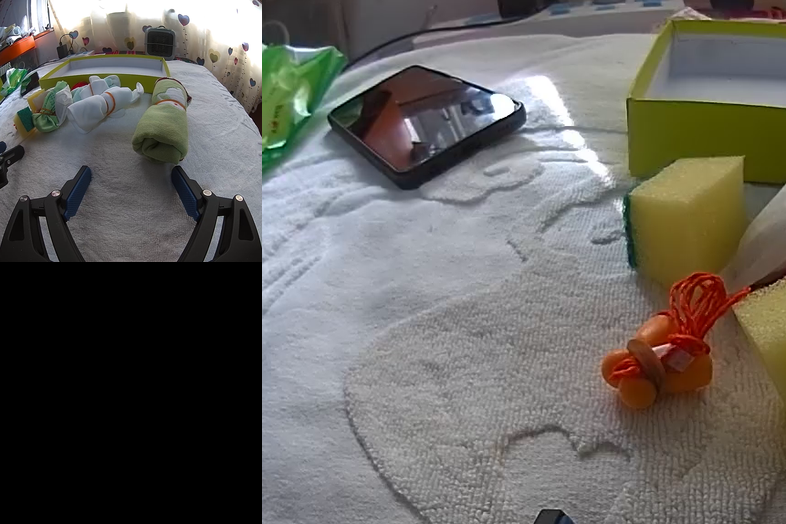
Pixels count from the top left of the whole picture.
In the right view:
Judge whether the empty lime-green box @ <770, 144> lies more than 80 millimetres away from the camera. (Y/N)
Y
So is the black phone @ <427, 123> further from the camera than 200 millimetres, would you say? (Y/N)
Y
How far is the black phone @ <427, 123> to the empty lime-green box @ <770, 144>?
183 millimetres
